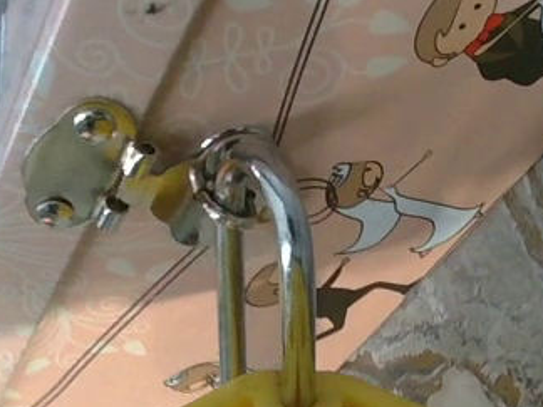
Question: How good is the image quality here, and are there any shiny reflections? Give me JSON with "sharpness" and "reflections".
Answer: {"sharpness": "somewhat soft and grainy, but the main shapes are clear", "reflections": "yes, bright highlights on the metal parts"}

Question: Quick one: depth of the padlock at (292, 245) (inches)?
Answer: 3.3

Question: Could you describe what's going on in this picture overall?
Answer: A close-up shows a pink box or case decorated with cartoon figures and pale swirly plant designs. A shiny metal shackle with a yellow body passes through the metal clasp on it. A mottled grey surface is visible in the lower right corner.

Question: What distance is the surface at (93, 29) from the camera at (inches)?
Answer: 3.0

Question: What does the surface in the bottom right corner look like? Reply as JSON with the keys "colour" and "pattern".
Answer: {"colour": "mostly grey with some brownish tones", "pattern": "mottled, marble-like"}

